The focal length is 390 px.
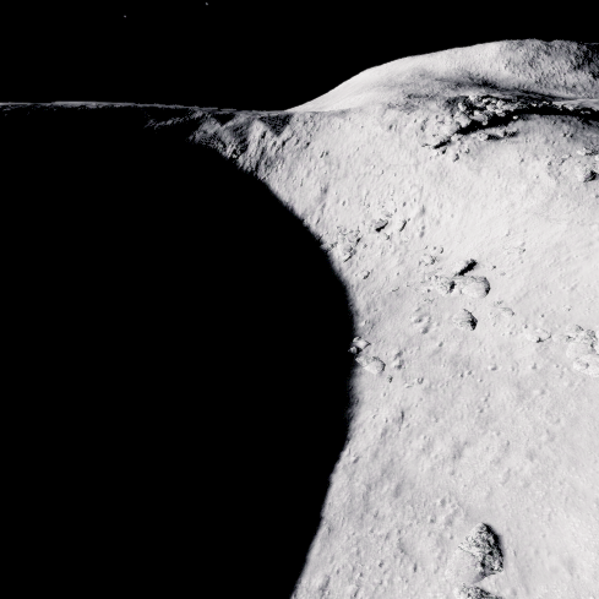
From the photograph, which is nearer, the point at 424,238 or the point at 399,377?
the point at 399,377

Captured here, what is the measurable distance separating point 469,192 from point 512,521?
25293mm

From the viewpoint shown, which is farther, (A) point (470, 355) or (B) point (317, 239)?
(B) point (317, 239)

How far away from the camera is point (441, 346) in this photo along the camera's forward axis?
1926cm

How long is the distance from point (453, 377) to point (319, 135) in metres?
32.8

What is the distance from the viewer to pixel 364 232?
31.6 m

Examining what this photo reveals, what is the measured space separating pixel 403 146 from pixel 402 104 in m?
10.1

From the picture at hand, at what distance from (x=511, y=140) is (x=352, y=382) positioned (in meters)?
26.8

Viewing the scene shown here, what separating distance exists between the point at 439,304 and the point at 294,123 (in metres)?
32.0

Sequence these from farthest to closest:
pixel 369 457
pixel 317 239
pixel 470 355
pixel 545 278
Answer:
pixel 317 239
pixel 545 278
pixel 470 355
pixel 369 457

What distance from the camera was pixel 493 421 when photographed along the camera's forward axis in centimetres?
1378

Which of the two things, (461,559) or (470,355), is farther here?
(470,355)

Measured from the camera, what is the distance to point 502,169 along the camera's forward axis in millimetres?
29686

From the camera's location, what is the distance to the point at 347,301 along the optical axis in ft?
85.7

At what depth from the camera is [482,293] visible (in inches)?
844

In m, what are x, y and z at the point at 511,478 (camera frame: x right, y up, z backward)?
(6.51, -5.45, -11.30)

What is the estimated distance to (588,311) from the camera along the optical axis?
55.8 ft

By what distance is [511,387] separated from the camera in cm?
1497

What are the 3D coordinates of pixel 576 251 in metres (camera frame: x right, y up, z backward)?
(15.76, 2.72, -20.90)

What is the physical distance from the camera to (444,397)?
16.0 m

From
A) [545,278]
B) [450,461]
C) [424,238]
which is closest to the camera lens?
[450,461]

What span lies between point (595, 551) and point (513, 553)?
182 centimetres

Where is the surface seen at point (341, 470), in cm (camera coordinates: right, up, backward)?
(157, -616, -1386)
